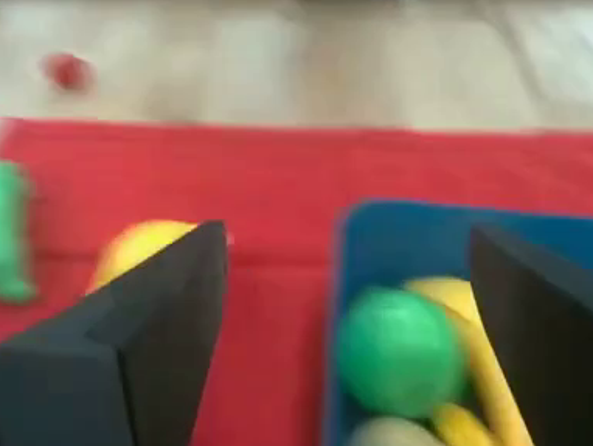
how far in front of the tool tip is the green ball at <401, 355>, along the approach 5.6 cm.
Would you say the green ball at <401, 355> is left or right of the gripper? Right.
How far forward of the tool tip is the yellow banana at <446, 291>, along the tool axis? 9.1 cm.
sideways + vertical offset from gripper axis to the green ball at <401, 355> Right: 2.9 cm, then down: 7.5 cm.
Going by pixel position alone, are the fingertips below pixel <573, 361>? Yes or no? No.
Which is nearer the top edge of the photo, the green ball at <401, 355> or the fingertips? The fingertips.
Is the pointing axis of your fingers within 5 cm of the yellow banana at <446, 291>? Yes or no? No.
